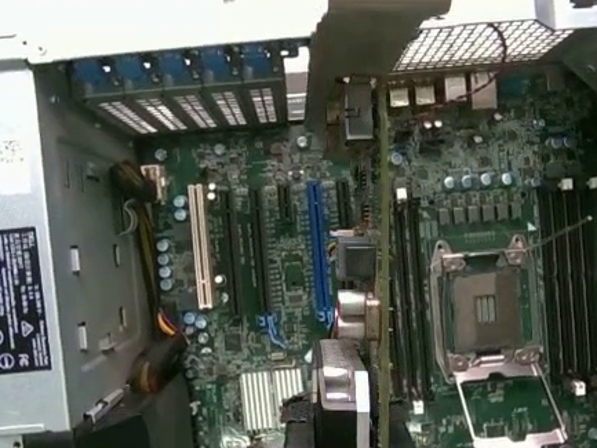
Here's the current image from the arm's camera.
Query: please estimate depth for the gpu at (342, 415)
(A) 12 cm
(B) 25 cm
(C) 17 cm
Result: A
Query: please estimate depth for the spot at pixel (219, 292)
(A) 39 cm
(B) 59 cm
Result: A
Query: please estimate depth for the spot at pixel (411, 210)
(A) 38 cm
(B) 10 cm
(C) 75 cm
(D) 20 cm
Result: A
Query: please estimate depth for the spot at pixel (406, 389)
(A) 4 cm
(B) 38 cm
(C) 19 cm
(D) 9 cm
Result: B
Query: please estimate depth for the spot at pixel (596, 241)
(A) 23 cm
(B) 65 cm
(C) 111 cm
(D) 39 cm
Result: D
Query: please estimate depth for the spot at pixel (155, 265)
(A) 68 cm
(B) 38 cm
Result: B
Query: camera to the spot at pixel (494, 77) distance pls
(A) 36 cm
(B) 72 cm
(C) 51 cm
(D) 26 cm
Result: A
